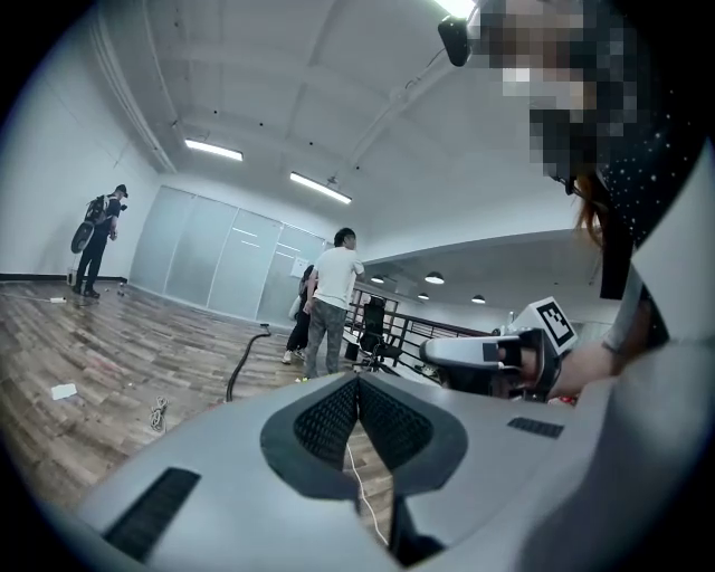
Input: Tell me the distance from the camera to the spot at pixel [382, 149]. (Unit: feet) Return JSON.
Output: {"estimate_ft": 8.6}
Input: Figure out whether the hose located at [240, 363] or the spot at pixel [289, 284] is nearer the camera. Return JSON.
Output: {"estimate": "hose located at [240, 363]"}
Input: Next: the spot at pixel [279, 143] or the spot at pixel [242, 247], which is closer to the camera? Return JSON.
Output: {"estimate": "spot at pixel [279, 143]"}
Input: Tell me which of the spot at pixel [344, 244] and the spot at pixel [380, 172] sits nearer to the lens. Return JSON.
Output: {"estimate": "spot at pixel [344, 244]"}
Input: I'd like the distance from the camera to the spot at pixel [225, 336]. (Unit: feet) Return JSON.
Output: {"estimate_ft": 7.1}
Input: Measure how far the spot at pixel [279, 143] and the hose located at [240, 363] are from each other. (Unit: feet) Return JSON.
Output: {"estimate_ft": 13.3}
